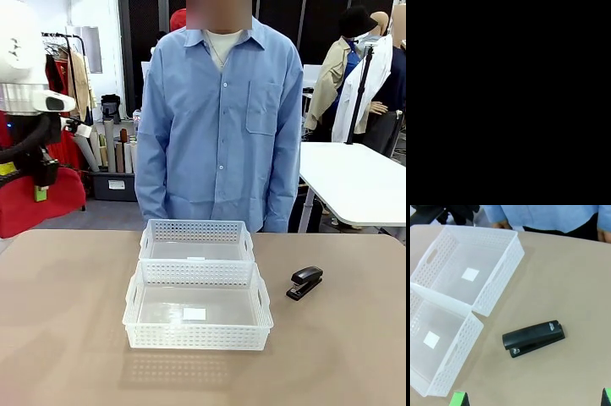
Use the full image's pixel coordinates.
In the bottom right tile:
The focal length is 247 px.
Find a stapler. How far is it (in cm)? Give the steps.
Position in the image: (533, 338)
Opposite edges: (505, 347), (562, 328)
Span in the image = sqrt((562 - 505)^2 + (347 - 328)^2) = 60 px
Actual span ≈ 11.5 cm
Depth = focal length * actual span / span in the image = 247 * 11.5 / 60 = 47.3 cm
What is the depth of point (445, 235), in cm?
68.8
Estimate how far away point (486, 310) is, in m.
0.56
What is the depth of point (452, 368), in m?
0.52
